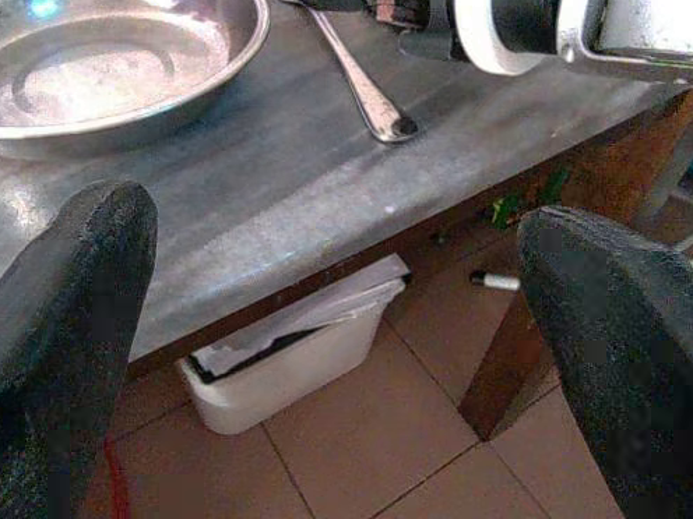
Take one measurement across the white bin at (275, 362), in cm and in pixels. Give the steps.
Actual size ~ 28.7 cm
Edges: (194, 403), (386, 308)
Apparent size = sqrt((386 - 194)**2 + (403 - 308)**2) = 214 px
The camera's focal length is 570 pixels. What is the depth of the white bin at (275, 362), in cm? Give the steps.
Distance = focal length * actual size / apparent size = 570 * 28.7 / 214 = 76.4 cm
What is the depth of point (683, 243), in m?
1.126
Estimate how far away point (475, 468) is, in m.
0.815
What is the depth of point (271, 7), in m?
0.304
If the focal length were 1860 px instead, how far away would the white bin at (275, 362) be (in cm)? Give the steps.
Distance = focal length * actual size / apparent size = 1860 * 28.7 / 214 = 249.4 cm
